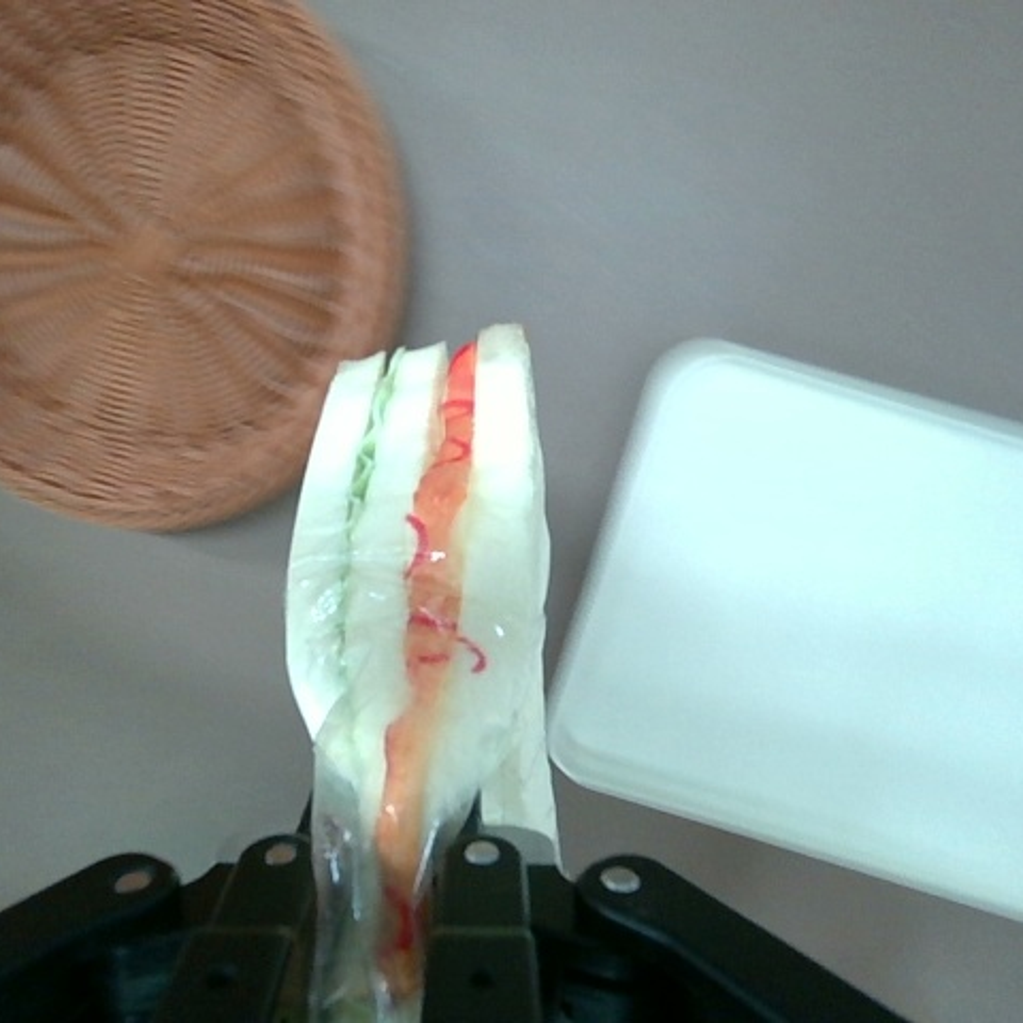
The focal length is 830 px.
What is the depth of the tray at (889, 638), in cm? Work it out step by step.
True size ≈ 27.5 cm
Opposite edges: (833, 862), (972, 412)
Size in the image = sqrt((972 - 833)^2 + (862 - 412)^2) = 471 px
Depth = focal length * true size / size in the image = 830 * 27.5 / 471 = 48.5 cm
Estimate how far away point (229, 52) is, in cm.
42.8
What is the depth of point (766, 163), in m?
0.43
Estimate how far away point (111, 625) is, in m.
0.52
